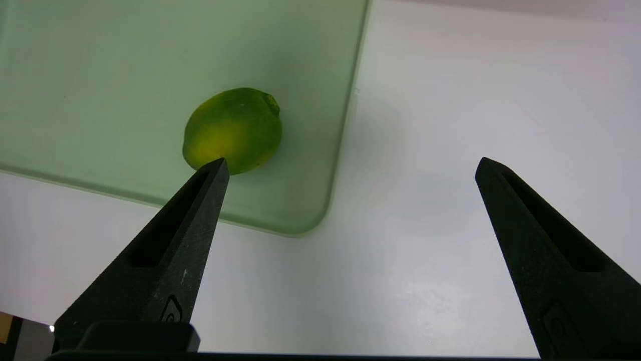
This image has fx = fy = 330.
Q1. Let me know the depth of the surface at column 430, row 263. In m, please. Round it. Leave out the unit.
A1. 0.28

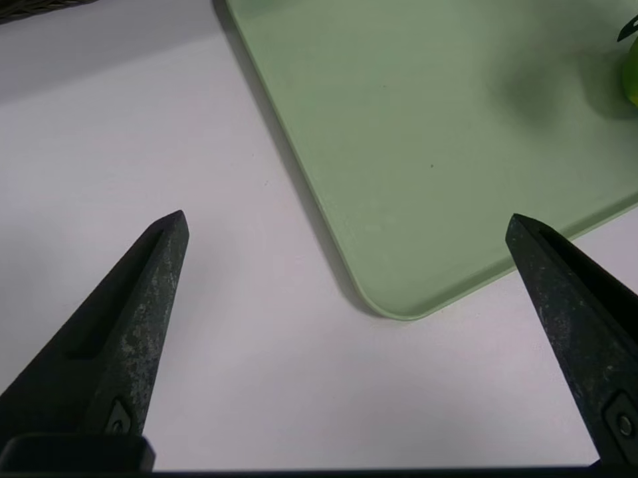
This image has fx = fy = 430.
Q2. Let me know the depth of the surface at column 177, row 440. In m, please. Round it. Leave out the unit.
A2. 0.24

